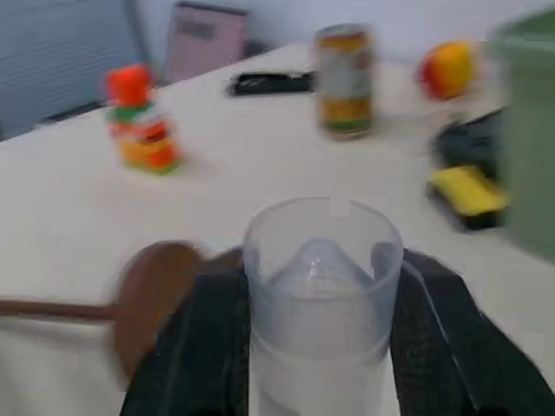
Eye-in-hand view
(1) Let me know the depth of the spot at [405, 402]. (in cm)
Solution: ~8.1 cm.
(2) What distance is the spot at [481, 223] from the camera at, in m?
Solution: ~0.352 m.
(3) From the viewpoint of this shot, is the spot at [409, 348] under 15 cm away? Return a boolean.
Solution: True
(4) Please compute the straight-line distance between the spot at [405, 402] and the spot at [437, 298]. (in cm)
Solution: ~2.2 cm.
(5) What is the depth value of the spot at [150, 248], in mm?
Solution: ~256 mm.
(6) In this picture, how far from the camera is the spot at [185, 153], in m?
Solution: ~0.531 m.
